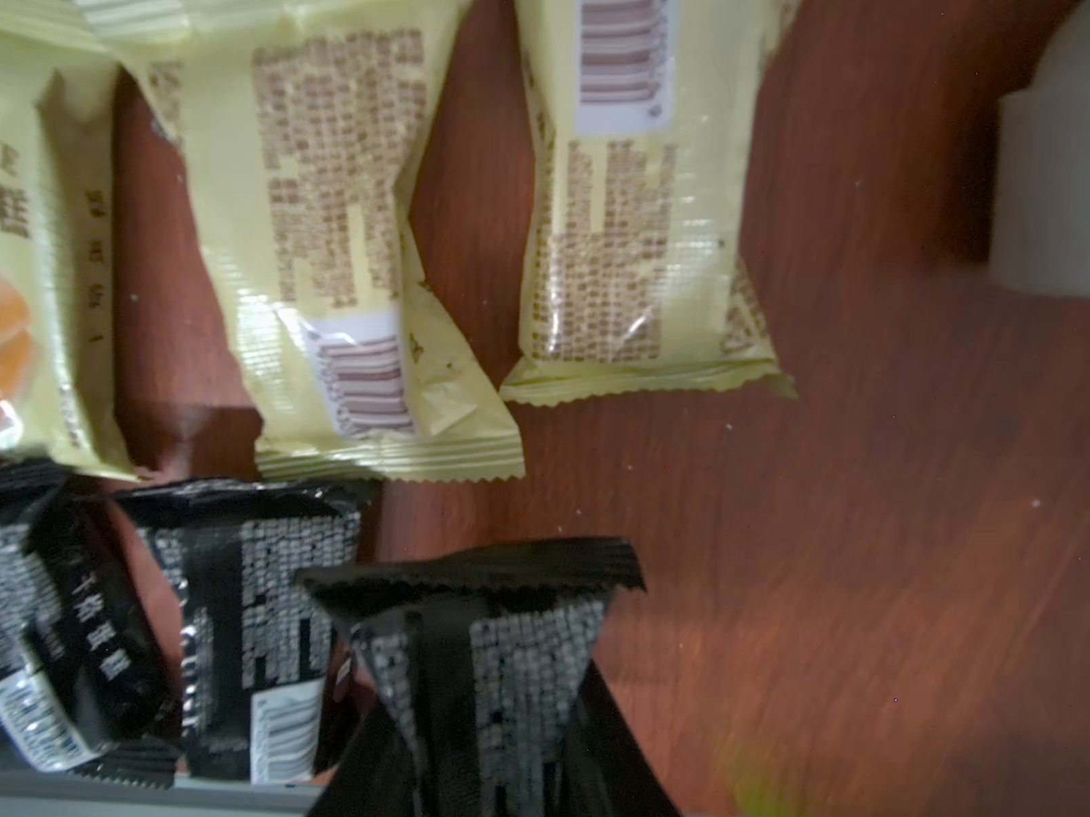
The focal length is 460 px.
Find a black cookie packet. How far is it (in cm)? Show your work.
Location: (232, 534)
Endpoints: (236, 779), (244, 483)
Size in the image = sqrt((244 - 236)^2 + (779 - 483)^2) = 296 px
Actual size ≈ 6.1 cm
Distance = focal length * actual size / size in the image = 460 * 6.1 / 296 = 9.5 cm
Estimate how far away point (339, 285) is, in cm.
6.3
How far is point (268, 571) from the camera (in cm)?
9.0
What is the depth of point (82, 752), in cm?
10.3
